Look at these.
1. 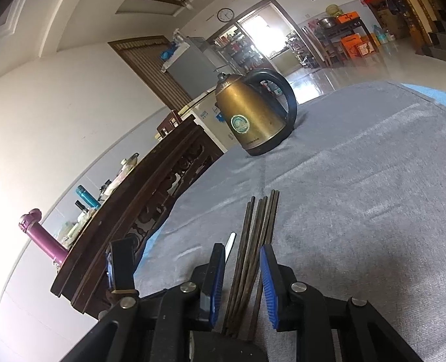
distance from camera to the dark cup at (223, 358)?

About 0.103 metres.

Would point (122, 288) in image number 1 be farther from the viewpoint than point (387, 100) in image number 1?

No.

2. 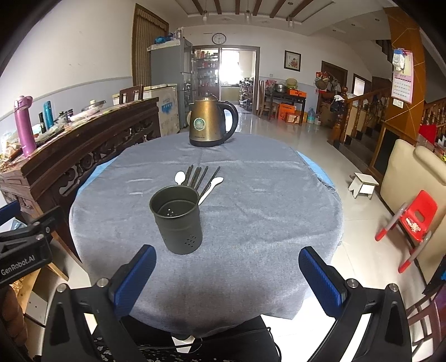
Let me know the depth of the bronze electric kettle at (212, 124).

About 0.631 metres.

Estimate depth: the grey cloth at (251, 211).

About 0.385 metres.

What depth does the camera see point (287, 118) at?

About 3.736 metres.

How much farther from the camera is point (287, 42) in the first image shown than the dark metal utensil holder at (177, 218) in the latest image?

3.346 metres.

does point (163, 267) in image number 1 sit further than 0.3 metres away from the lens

Yes.

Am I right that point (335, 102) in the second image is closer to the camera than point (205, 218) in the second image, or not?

No.

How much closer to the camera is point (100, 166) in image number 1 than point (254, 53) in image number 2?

1.879 metres.

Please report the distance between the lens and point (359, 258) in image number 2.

About 0.874 metres.

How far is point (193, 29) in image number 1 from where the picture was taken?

About 3.587 metres.

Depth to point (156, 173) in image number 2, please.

About 0.511 metres.

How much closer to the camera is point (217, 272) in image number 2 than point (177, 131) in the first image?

0.627 metres.

